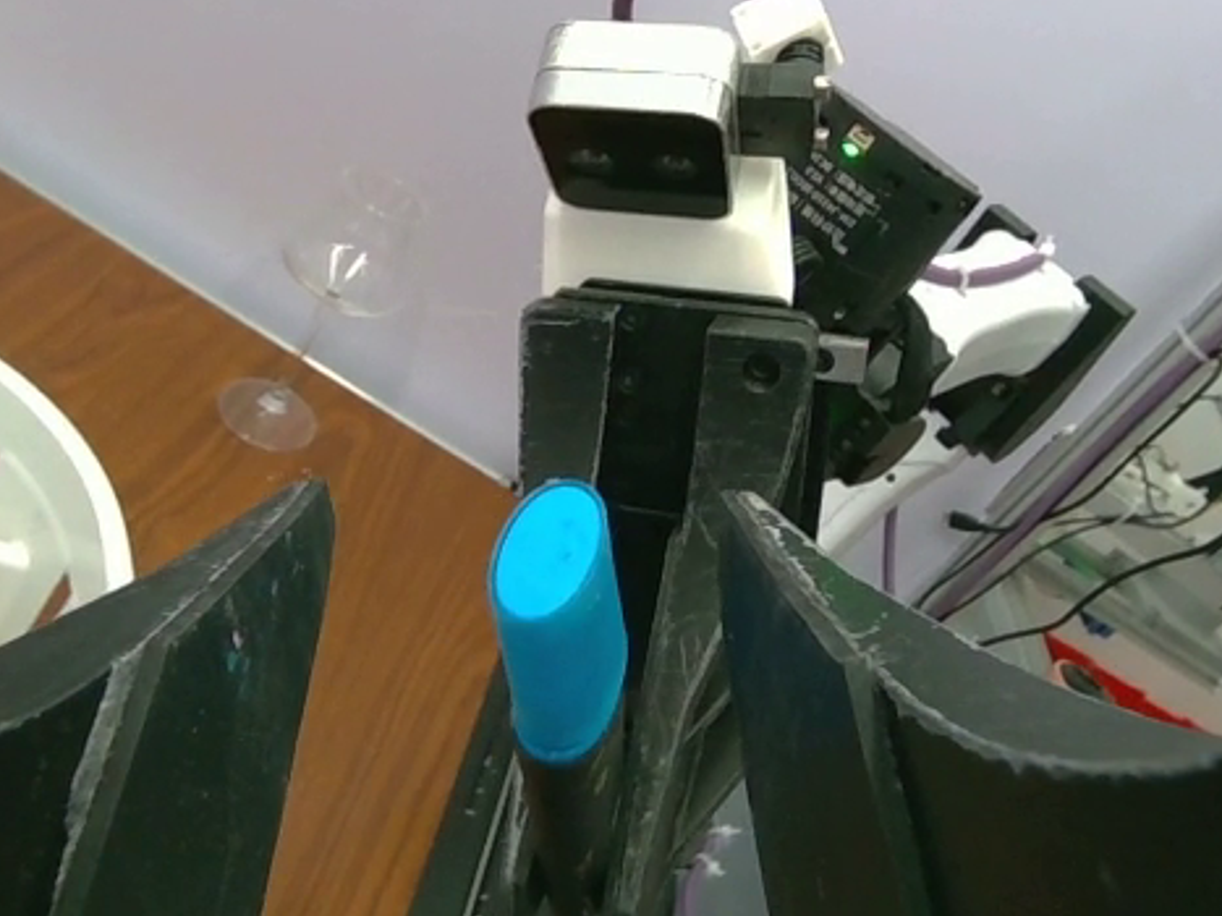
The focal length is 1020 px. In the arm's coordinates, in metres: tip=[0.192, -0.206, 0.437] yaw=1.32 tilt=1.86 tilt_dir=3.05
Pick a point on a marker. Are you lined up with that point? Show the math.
Marker: pixel (556, 605)
Spot straight below the gripper: (520, 506)
Gap right in the image ≈ 0.006 m
Gap up in the image ≈ -0.017 m
Image right, in the arm's axes = (cos(yaw), sin(yaw)) = (cos(1.32), sin(1.32)) = (0.248, 0.969)
Image up, in the arm's axes = (-sin(yaw), cos(yaw)) = (-0.969, 0.248)
Move = gap right · image right + gap up · image up = 0.006 · (0.248, 0.969) + (-0.017) · (-0.969, 0.248) = (0.018, 0.002) m
New position = tip + move = (0.192, -0.206) + (0.018, 0.002) = (0.210, -0.204) m
Length of the move = √(0.018² + 0.002²) = 0.018 m
Lined up (within 0.02 m)? 0.018 < 0.02, so yes
